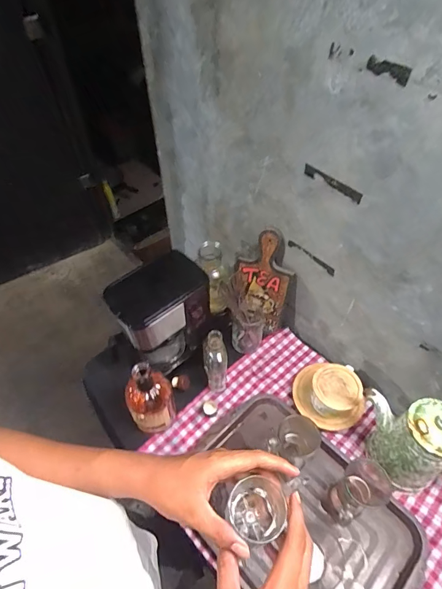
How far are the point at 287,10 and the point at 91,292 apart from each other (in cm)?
178.2

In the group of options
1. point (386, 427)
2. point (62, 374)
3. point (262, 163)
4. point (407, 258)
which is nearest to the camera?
point (407, 258)

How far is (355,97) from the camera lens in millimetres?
525

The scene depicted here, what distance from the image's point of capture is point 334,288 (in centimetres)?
77.1

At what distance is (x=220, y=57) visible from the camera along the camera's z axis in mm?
677

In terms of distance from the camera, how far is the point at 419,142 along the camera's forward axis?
0.482m

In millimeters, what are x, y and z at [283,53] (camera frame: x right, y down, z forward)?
(102, -394, 581)

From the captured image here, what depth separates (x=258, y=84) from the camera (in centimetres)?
65.3

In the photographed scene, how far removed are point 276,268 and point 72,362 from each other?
1.527 metres

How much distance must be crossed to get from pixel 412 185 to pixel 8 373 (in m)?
2.047

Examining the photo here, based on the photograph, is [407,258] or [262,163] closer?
[407,258]

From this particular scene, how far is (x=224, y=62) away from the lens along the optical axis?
671mm

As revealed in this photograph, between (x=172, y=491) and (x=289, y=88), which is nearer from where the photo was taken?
(x=172, y=491)

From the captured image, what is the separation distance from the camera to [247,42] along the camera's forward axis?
62.6 cm

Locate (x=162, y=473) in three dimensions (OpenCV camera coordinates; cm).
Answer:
(-5.9, 17.9, 35.5)

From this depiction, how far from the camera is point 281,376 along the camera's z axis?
877 mm

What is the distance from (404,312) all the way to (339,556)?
46.3 centimetres

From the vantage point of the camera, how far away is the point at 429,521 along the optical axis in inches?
26.32

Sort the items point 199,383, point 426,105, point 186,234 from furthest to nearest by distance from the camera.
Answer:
point 186,234 → point 199,383 → point 426,105

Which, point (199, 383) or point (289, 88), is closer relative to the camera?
point (289, 88)

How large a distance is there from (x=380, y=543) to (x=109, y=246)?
79.57 inches

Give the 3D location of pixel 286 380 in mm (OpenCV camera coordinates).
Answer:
(161, 210, 868)

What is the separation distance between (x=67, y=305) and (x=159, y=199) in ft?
3.638
